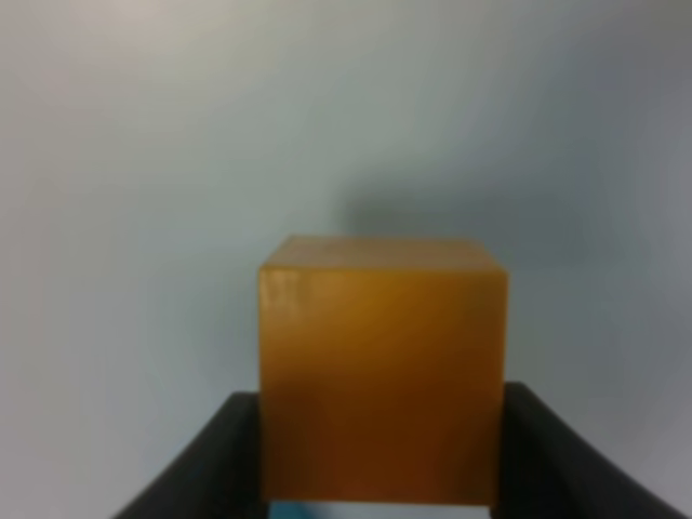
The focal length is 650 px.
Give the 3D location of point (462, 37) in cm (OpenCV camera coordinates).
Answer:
(2.9, -5.5, 15.9)

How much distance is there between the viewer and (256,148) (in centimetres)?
16.7

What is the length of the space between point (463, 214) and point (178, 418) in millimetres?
102

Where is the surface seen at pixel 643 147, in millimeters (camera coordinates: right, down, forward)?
(78, -30, 171)

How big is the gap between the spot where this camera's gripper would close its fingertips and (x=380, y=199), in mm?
72

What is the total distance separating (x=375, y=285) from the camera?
0.345ft

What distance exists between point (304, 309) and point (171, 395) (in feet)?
0.331

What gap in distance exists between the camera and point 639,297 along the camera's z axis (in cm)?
18.8

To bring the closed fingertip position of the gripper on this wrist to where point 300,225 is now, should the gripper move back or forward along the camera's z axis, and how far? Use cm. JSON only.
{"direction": "forward", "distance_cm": 5.5}

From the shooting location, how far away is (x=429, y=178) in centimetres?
17.2

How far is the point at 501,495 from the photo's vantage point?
0.363 feet

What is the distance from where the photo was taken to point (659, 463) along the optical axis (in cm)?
21.0

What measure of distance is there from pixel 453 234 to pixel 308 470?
87 millimetres

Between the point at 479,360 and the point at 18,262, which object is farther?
the point at 18,262

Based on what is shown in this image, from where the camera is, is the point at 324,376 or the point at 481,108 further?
the point at 481,108

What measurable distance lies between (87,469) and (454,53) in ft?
0.524

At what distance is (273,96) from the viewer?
16.2 cm

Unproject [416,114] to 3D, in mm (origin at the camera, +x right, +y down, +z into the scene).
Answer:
(19, -38, 165)

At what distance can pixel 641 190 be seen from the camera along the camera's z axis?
6.92 inches

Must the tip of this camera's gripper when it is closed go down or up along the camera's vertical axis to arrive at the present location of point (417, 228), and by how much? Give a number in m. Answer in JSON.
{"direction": "up", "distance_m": 0.040}

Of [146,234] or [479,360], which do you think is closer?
[479,360]

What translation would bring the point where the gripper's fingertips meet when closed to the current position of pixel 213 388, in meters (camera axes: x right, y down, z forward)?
(-0.043, 0.006, 0.072)

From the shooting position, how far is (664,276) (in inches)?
7.30

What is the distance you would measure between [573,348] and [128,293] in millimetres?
128

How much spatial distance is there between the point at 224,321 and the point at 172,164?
0.046 m
